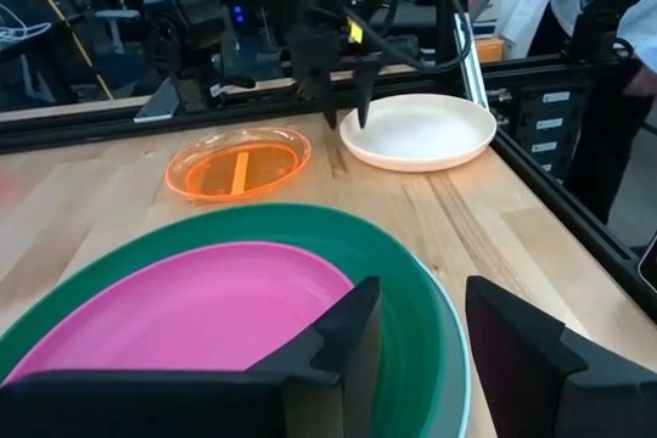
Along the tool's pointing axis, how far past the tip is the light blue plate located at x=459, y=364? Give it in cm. 8 cm forward.
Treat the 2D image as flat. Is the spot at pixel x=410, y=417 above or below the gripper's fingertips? The spot at pixel x=410, y=417 appears below the gripper's fingertips in the 2D image.
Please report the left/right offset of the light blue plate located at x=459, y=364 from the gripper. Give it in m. Something like 0.03 m to the right.
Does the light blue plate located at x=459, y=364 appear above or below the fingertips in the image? The light blue plate located at x=459, y=364 appears below the fingertips in the image.
